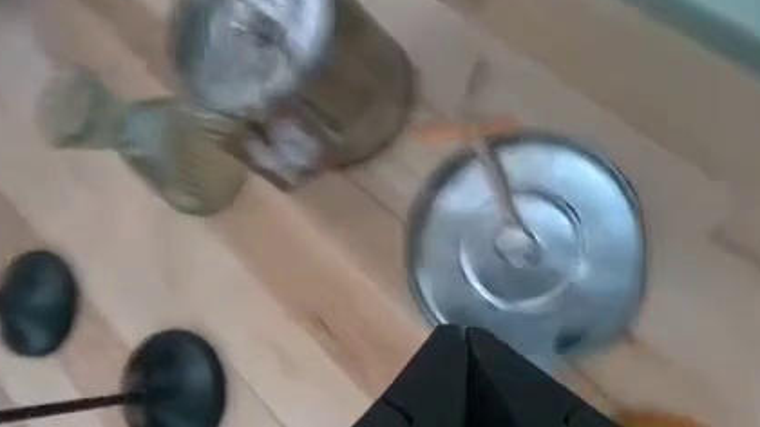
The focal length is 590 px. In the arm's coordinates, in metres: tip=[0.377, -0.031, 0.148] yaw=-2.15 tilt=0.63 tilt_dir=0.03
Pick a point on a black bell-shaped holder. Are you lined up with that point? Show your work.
Black bell-shaped holder: pixel (172, 397)
Going straight down, the gripper lands at: (574, 341)
Gap right in the picture ≈ -0.205 m
Gap up in the picture ≈ -0.031 m
Picture right, in the arm's axes = (cos(yaw), sin(yaw)) = (cos(-2.15), sin(-2.15)) = (-0.547, -0.837)
Picture up, in the arm's axes = (-sin(yaw), cos(yaw)) = (0.837, -0.547)
Move = gap right × picture right + gap up × picture up = -0.205 × (-0.547, -0.837) + (-0.031) × (0.837, -0.547) = (0.086, 0.189) m
New position = tip + move = (0.377, -0.031) + (0.086, 0.189) = (0.463, 0.158) m
Distance to move = √(0.086² + 0.189²) = 0.208 m
Lined up (within 0.02 m)? 0.208 ≥ 0.02, so no
